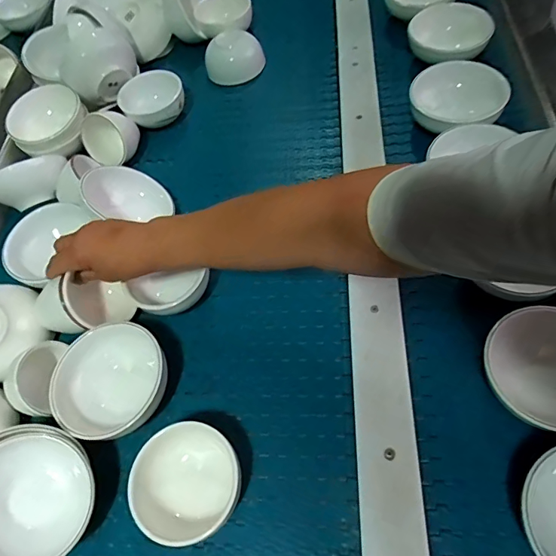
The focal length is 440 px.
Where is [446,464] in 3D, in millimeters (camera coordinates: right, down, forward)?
(157, 174, 409)

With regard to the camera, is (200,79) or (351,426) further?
(200,79)

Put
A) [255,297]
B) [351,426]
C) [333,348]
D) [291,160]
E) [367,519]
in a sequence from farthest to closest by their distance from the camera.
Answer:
[291,160] → [255,297] → [333,348] → [351,426] → [367,519]

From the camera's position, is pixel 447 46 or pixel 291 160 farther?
pixel 447 46

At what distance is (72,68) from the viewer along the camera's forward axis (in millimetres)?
669

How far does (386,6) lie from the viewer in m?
0.715

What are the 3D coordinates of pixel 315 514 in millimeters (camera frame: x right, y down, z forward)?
(35, 220, 407)

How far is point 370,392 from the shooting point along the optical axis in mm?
455

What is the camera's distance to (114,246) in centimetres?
44.2

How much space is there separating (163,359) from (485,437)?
1.072ft

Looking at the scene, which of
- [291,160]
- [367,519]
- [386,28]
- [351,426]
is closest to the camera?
[367,519]

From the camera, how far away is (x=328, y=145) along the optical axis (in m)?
0.633

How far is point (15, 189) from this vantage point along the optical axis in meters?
0.586

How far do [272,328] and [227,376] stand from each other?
0.074 meters

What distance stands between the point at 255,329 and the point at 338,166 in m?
0.265

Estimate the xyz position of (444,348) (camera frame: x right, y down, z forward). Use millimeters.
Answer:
(176, 75, 465)

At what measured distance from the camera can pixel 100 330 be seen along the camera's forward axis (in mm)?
474

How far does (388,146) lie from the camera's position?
0.624 metres

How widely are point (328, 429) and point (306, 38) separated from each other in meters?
0.664

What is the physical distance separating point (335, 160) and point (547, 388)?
1.250 feet

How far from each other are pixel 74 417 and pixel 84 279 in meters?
0.151

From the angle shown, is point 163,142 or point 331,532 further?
point 163,142

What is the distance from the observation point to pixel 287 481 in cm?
42.2
